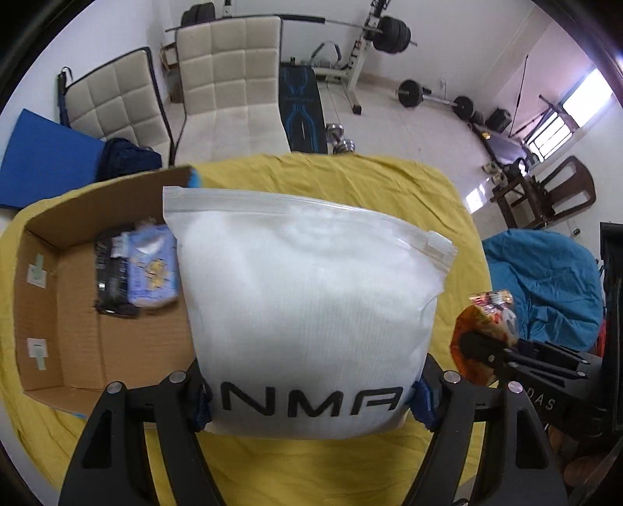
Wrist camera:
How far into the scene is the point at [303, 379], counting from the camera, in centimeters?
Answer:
7.5 cm
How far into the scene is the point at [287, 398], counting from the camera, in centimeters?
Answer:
7.5 cm
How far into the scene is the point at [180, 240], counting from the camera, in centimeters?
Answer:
7.4 cm
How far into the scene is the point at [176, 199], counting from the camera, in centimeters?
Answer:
7.4 cm
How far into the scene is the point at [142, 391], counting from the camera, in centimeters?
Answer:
6.4 cm
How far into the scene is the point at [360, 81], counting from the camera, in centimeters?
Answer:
178.1 cm
